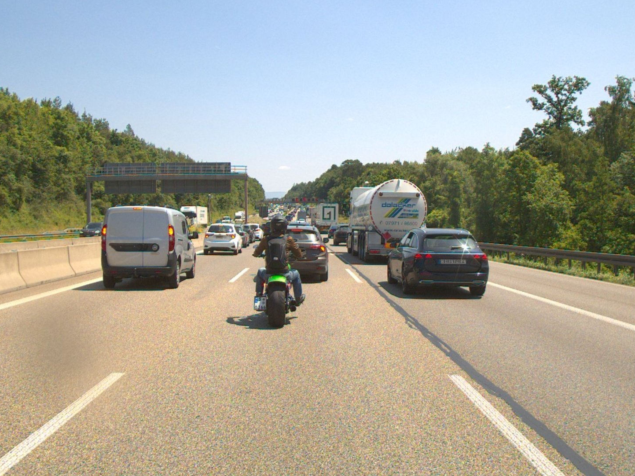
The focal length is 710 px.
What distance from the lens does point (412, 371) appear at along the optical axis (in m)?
7.53

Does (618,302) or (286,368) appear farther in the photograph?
(618,302)

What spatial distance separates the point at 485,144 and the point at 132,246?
66.5 meters

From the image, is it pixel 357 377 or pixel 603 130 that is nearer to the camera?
pixel 357 377

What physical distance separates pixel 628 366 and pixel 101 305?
9.38 metres

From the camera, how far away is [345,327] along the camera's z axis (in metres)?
10.9

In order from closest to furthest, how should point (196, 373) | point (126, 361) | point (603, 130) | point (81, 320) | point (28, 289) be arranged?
point (196, 373)
point (126, 361)
point (81, 320)
point (28, 289)
point (603, 130)

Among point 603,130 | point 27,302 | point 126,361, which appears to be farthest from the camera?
point 603,130

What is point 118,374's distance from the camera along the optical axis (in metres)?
7.34

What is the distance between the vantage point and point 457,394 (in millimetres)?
6591

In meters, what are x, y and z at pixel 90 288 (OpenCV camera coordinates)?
(-5.33, 1.14, 16.77)

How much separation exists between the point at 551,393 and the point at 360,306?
7178 millimetres

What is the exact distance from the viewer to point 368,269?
25.0 metres

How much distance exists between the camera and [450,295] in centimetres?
1590

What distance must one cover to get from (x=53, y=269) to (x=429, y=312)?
10.5m

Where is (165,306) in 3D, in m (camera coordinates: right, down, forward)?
(-2.86, 1.23, 13.39)

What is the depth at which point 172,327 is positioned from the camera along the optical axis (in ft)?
35.2

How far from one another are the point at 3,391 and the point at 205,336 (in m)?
3.42

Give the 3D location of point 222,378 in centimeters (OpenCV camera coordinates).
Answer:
(-97, 137, 726)

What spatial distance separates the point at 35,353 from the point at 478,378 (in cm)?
510

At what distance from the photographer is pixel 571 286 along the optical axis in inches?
733

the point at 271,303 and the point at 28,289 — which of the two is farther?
the point at 28,289

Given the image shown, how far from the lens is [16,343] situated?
913 cm
